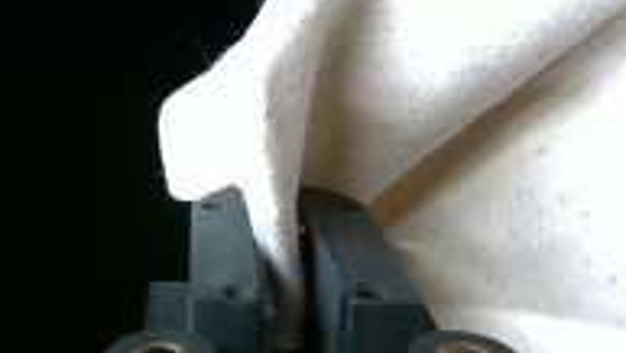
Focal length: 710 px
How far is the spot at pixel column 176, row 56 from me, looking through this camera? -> Approx. 110.5 centimeters
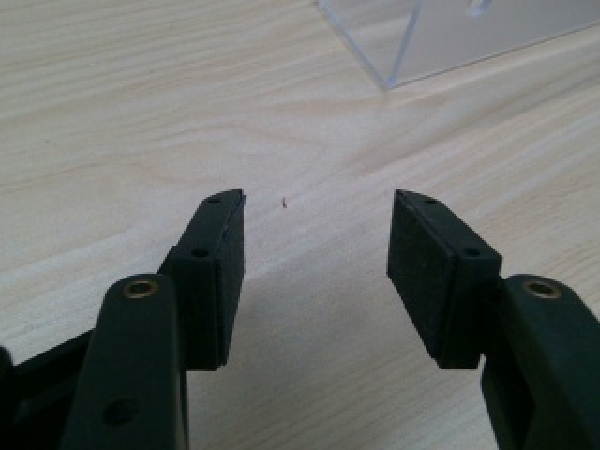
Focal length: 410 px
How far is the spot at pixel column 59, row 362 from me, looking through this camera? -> Approx. 6.2 centimeters
